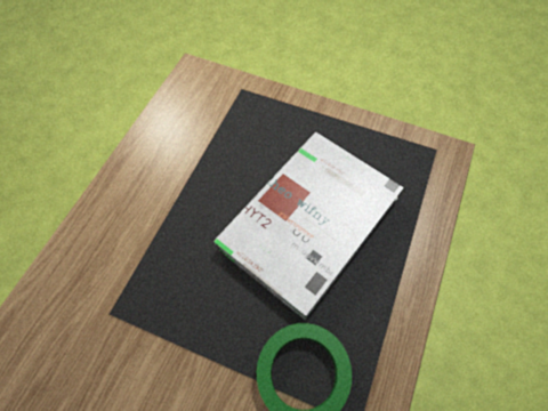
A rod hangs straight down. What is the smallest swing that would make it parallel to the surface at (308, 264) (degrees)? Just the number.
90
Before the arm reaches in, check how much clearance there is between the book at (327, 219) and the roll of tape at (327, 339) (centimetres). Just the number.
0.8
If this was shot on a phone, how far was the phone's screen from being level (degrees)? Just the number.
26
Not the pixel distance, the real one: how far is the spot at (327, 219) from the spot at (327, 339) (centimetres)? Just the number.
15.0
